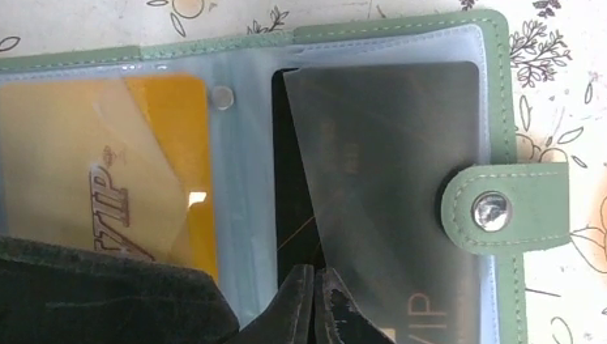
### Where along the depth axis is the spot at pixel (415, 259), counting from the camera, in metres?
0.151 metres

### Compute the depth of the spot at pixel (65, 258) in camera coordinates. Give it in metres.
0.086 metres

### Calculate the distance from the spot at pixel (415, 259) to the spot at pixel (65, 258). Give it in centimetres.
9.4 centimetres

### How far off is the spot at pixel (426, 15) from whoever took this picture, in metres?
0.157 metres

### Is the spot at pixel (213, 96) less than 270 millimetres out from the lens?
yes

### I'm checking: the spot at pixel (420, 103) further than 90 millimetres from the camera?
yes

